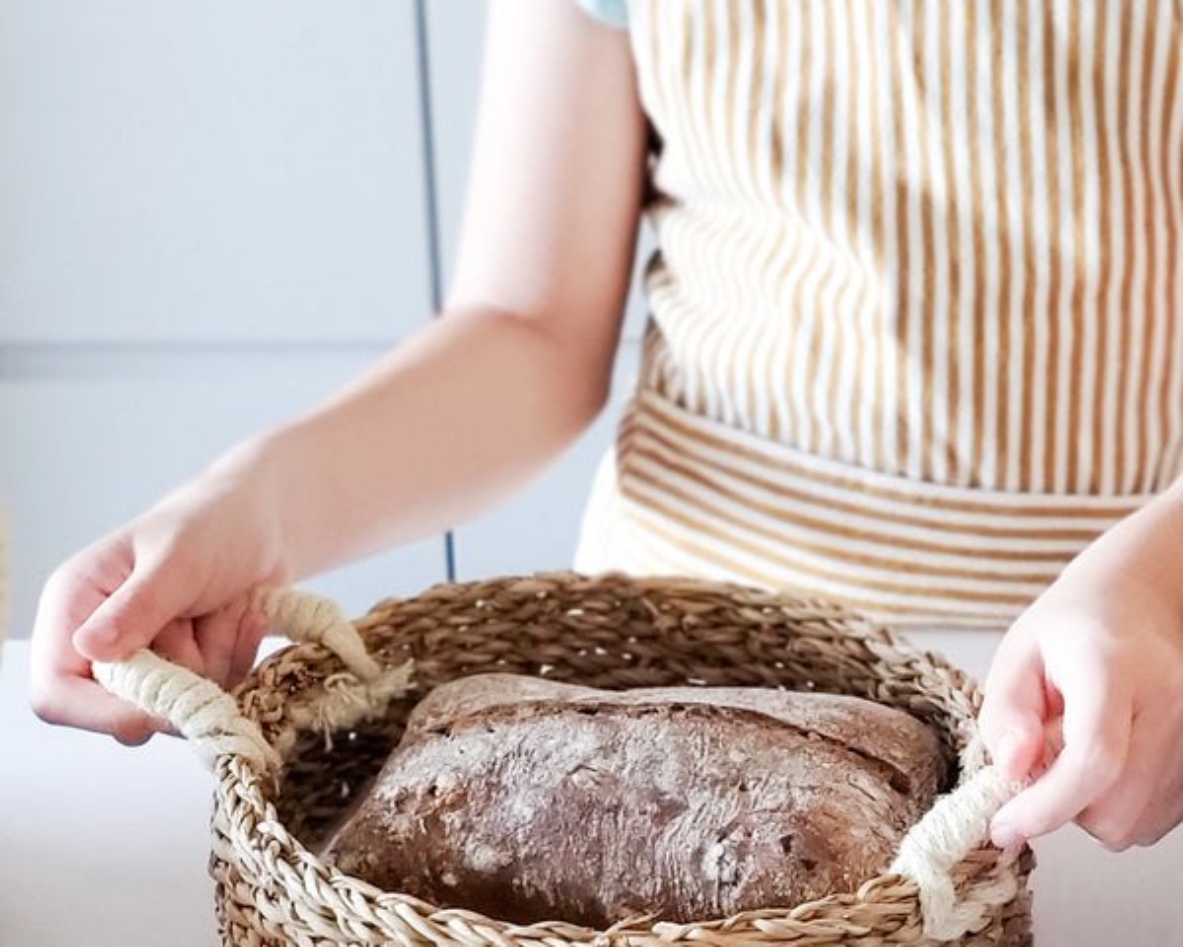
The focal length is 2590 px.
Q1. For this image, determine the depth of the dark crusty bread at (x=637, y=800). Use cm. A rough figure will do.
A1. ~100cm.

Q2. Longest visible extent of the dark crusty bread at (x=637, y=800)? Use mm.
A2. ~230mm.

